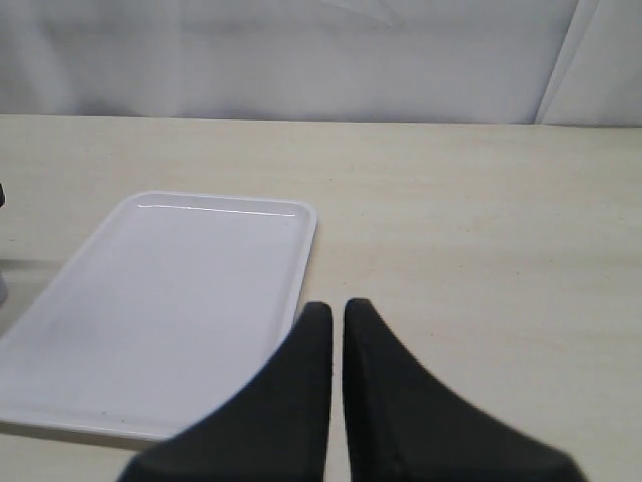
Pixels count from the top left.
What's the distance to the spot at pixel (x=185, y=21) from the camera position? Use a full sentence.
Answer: In this image, the depth of the spot at pixel (x=185, y=21) is roughly 65.3 centimeters.
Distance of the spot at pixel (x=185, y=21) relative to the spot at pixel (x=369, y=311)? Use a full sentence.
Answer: As the crow flies, the spot at pixel (x=369, y=311) to the spot at pixel (x=185, y=21) is 64.0 centimeters.
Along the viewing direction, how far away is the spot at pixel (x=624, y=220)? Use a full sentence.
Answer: The z-distance from the camera to the spot at pixel (x=624, y=220) is 50.6 centimeters.
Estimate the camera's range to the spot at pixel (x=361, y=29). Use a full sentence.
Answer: The range from the camera to the spot at pixel (x=361, y=29) is 65.2 centimeters.
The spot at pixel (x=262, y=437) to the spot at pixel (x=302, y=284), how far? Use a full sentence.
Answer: The distance from the spot at pixel (x=262, y=437) to the spot at pixel (x=302, y=284) is 35.8 centimeters.
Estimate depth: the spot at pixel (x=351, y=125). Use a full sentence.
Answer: The camera sees the spot at pixel (x=351, y=125) at a depth of 70.2 centimeters.
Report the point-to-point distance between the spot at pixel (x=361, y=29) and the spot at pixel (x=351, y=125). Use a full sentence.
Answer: The straight-line distance between the spot at pixel (x=361, y=29) and the spot at pixel (x=351, y=125) is 12.6 centimeters.
